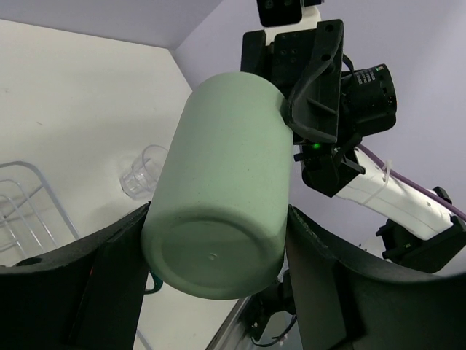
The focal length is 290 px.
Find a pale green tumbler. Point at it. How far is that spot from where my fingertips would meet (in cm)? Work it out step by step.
Where the fingertips would meet: pixel (220, 210), depth ≈ 14.9 cm
Pale green tumbler: pixel (214, 230), depth ≈ 11.1 cm
Ahead = object depth − fingertip depth = 11.1 − 14.9 = -3.8 cm
Right of the fingertips ≈ -0.1 cm
Down from the fingertips ≈ 0.3 cm
Straight-line distance = √(ahead² + right² + down²) = √((-3.8)² + (-0.1)² + 0.3²) = 3.8 cm
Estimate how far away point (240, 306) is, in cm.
63.6
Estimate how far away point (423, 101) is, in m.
0.68
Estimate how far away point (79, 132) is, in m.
0.52
